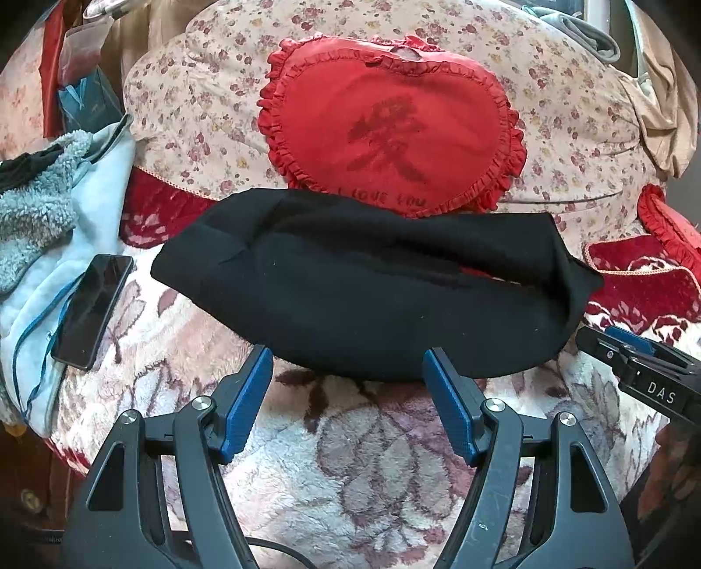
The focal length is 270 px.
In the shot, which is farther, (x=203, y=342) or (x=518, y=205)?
(x=518, y=205)

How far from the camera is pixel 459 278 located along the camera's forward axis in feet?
0.864

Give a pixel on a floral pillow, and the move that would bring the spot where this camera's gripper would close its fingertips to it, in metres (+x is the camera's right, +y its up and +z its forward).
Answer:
[184, 114], offset (-0.361, 0.419, 0.296)

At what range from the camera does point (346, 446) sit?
0.163m

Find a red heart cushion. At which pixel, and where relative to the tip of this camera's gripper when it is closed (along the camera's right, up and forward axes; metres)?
(389, 126), offset (0.058, 0.253, 0.188)

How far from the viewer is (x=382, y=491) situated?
143 mm

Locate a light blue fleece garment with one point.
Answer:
(52, 227)

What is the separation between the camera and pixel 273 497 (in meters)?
0.135

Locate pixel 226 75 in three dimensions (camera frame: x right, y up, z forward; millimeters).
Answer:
(-269, 473, 419)

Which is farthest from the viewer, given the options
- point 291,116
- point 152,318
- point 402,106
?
point 291,116

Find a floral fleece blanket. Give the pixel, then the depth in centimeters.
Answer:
[350, 459], 15.7 centimeters

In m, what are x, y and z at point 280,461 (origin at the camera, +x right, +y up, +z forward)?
(-0.046, -0.119, 0.153)

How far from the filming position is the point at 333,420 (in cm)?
17.5

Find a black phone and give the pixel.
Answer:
[91, 311]

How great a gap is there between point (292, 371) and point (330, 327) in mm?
45

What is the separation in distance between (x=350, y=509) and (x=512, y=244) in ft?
0.999

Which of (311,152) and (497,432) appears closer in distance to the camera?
(497,432)

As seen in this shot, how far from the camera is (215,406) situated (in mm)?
73

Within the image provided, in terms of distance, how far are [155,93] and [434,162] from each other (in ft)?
2.243

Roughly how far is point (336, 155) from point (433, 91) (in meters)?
0.170

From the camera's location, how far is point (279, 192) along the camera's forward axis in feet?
1.009

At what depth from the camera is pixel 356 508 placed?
135 mm
